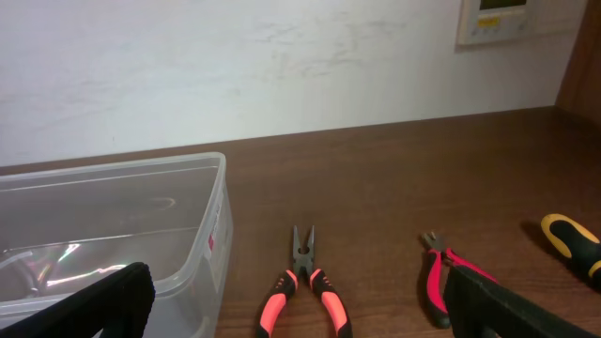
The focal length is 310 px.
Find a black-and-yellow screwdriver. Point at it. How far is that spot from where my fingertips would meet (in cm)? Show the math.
Where the fingertips would meet: pixel (297, 279), depth ≈ 9.5 cm
Black-and-yellow screwdriver: pixel (573, 239), depth ≈ 28.3 cm
Ahead = object depth - fingertip depth = 28.3 - 9.5 = 18.8 cm
Right of the fingertips ≈ 25.9 cm
Down from the fingertips ≈ 3.3 cm
Total distance = √(ahead² + right² + down²) = √(18.8² + 25.9² + 3.3²) = 32.2 cm
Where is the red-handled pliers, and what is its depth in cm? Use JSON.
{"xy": [286, 285], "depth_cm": 28.2}
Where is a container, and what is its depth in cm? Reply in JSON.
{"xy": [95, 219], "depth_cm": 36.5}
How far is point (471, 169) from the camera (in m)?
0.45
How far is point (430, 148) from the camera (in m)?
0.51
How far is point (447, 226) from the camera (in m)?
0.35
